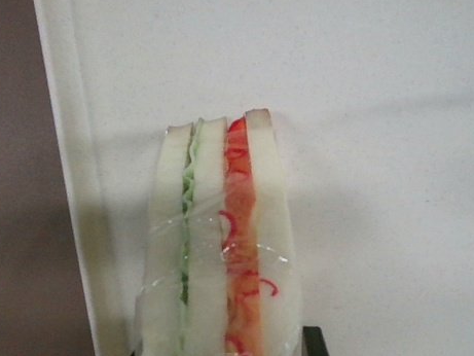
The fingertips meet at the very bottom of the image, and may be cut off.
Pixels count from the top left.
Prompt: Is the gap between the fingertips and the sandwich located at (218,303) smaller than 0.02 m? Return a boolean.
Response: False

